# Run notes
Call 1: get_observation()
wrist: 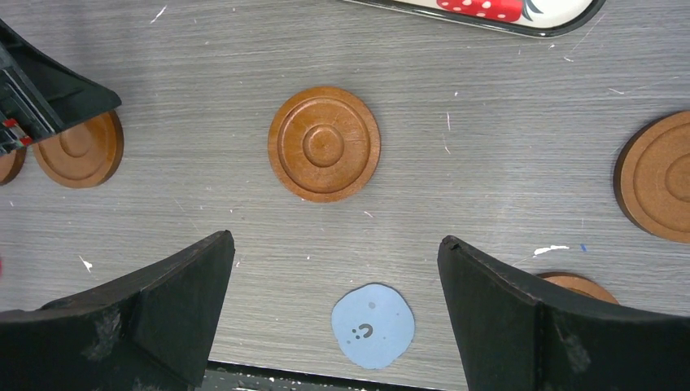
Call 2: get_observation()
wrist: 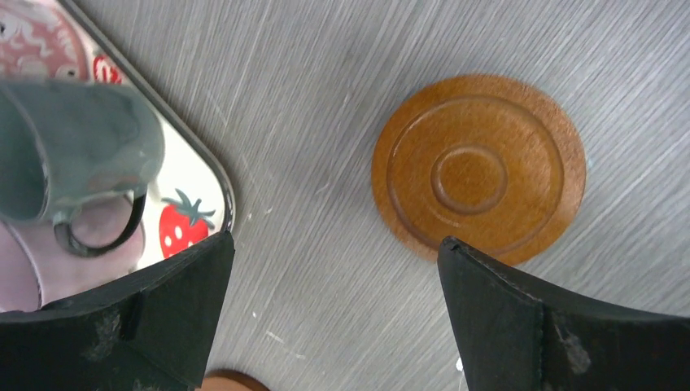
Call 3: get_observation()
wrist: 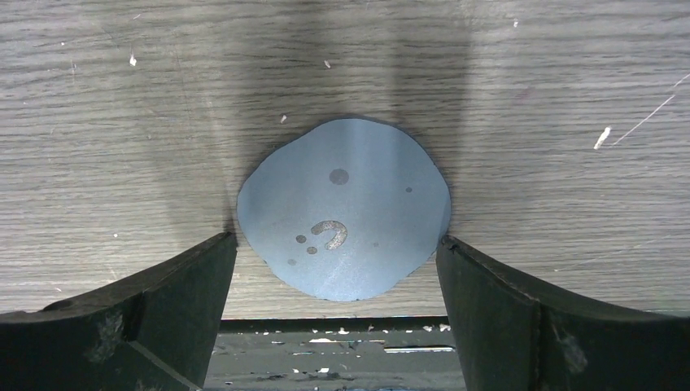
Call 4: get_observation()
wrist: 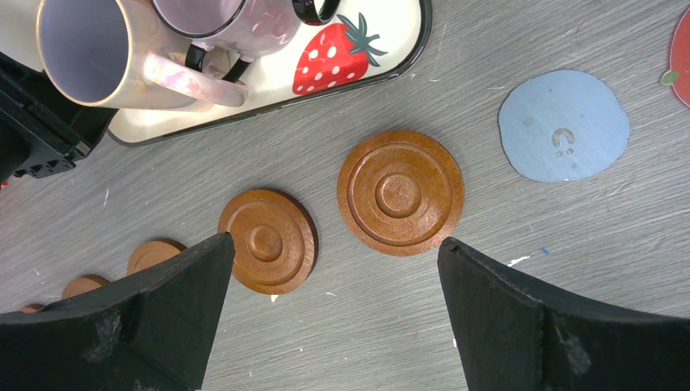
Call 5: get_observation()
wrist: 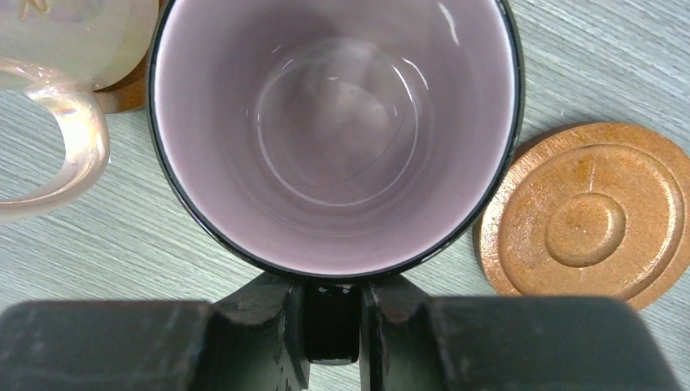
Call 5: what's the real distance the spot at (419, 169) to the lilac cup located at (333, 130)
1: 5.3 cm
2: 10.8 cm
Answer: 1
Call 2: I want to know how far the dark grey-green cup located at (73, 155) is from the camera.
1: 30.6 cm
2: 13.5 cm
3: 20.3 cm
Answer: 3
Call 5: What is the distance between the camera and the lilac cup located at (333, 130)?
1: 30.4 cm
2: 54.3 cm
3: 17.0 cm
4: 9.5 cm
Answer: 3
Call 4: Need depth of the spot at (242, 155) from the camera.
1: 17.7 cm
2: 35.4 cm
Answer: 2
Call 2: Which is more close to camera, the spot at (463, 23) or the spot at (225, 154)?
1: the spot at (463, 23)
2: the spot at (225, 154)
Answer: 1
